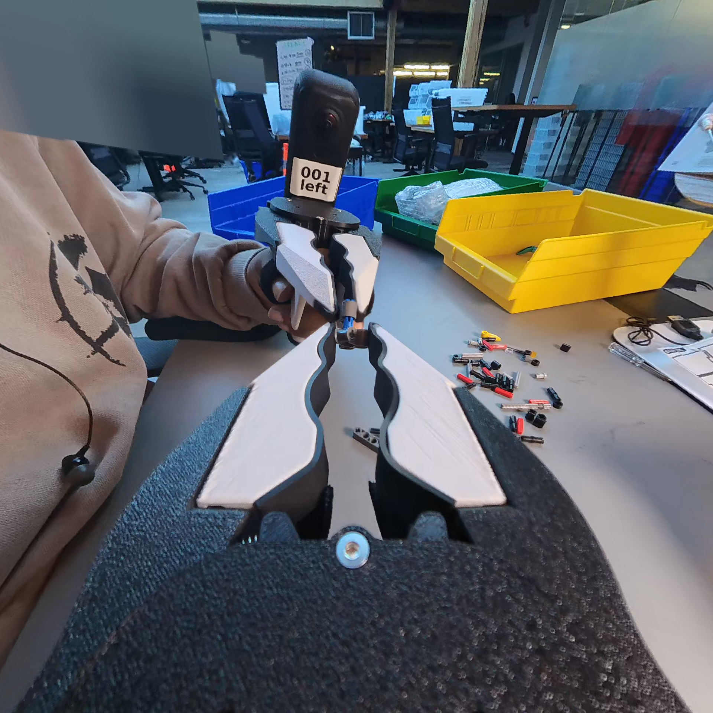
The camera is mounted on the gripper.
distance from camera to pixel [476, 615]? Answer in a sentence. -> That's 4.4cm.
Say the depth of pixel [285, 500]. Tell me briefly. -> 6.6cm from the camera.
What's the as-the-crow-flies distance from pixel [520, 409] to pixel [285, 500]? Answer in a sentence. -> I get 26.3cm.
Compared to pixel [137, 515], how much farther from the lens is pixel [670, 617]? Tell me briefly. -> Looks like 9.9cm.
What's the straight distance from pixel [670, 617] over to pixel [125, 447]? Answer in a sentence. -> I get 35.2cm.
